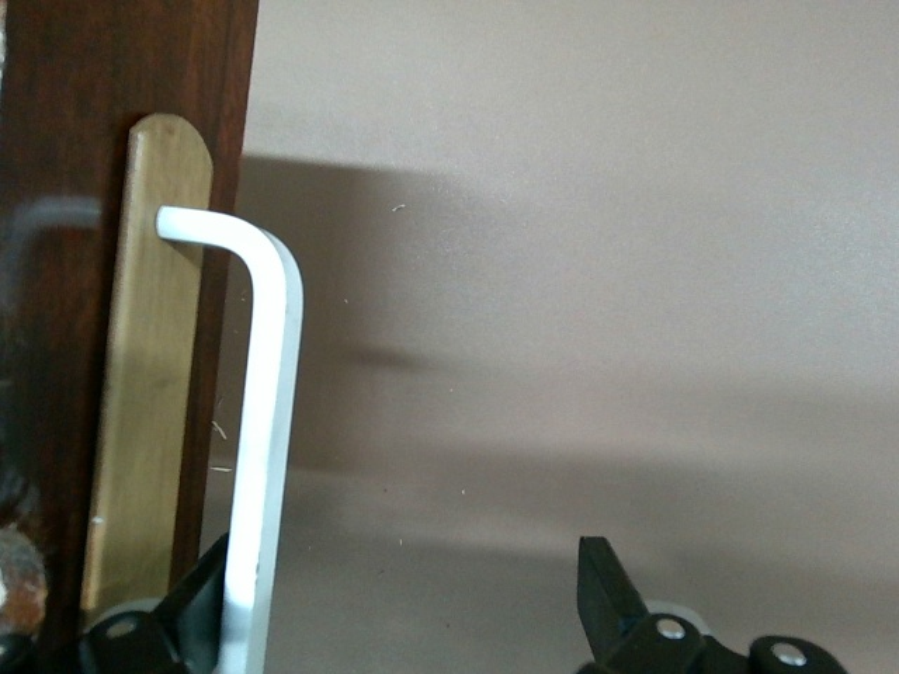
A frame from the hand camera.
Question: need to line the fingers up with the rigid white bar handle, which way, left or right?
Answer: left

